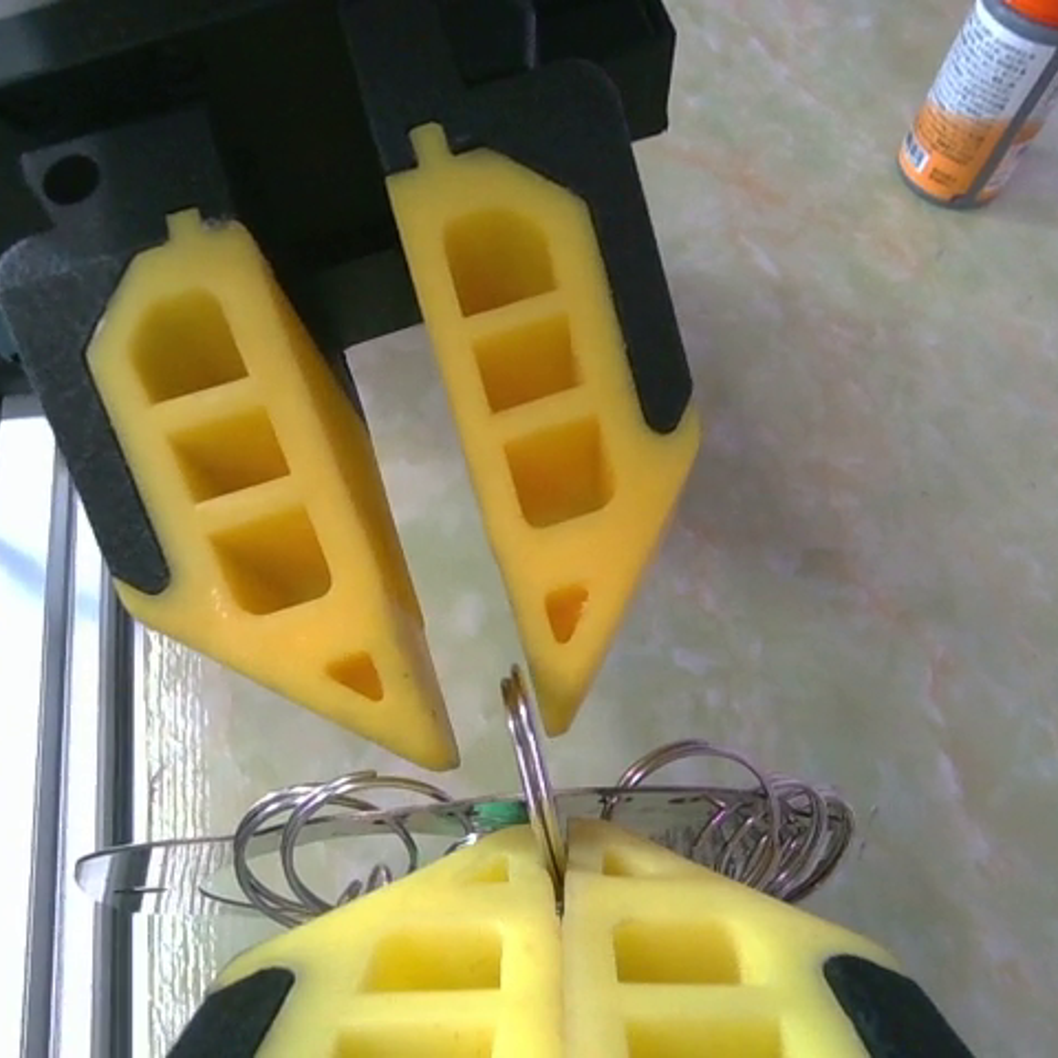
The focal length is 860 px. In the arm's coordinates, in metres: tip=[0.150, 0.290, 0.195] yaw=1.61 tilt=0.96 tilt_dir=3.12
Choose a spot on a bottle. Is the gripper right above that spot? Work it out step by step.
Bottle: pixel (1012, 60)
Where the gripper would land: (503, 963)
Offset right in the image ≈ 0.204 m
Offset up in the image ≈ 0.324 m
Image right, in the arm's axes = (cos(yaw), sin(yaw)) = (cos(1.61), sin(1.61)) = (-0.039, 0.999)
Image up, in the arm's axes = (-sin(yaw), cos(yaw)) = (-0.999, -0.039)
Move = offset right × image right + offset up × image up = 0.204 × (-0.039, 0.999) + 0.324 × (-0.999, -0.039) = (-0.332, 0.191) m
New position = tip + move = (0.150, 0.290) + (-0.332, 0.191) = (-0.182, 0.481) m
Distance to move = √((-0.332)² + 0.191²) = 0.383 m
Lined up (within 0.02 m)? 0.383 ≥ 0.02, so no
